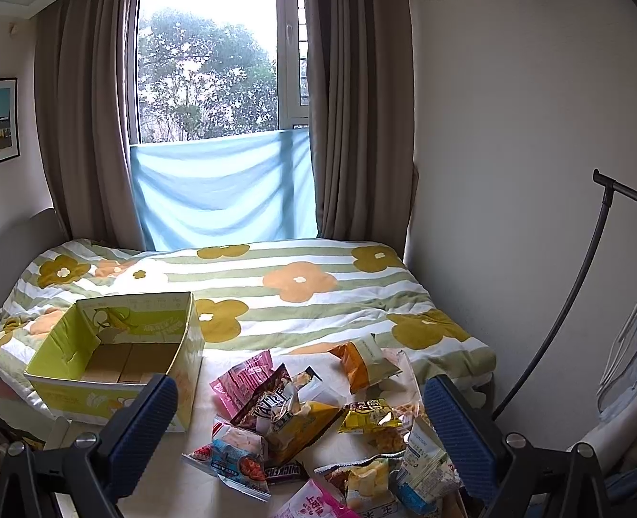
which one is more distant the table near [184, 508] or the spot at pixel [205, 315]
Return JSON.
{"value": "spot at pixel [205, 315]"}
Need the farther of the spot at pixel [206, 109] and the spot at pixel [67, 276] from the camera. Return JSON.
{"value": "spot at pixel [206, 109]"}
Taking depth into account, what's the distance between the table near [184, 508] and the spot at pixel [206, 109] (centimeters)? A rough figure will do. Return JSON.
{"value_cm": 179}
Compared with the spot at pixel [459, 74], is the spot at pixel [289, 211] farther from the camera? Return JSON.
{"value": true}
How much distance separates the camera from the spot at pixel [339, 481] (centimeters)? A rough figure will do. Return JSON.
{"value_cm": 28}
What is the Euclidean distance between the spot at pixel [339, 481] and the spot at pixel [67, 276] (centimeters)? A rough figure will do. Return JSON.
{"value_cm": 150}
